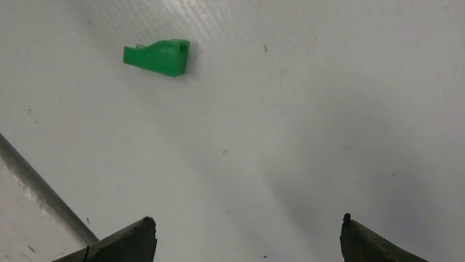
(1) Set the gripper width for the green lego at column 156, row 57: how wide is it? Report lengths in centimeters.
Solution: 1.6 centimeters
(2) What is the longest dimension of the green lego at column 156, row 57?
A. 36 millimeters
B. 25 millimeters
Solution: A
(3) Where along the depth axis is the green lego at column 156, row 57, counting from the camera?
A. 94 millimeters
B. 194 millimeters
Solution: B
